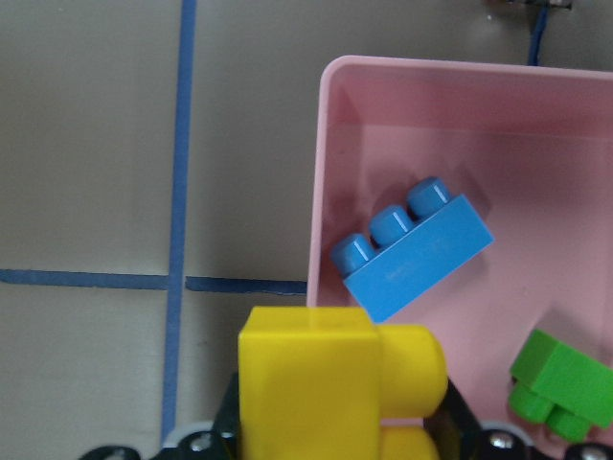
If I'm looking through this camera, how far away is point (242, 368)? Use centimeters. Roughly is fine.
Roughly 12 centimetres.

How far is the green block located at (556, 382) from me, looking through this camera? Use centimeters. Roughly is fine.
Its depth is about 29 centimetres.

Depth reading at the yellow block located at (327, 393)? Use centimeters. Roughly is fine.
It's about 12 centimetres away.

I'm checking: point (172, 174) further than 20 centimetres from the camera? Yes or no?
yes

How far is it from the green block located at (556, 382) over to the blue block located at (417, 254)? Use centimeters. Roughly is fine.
About 13 centimetres, straight-line.

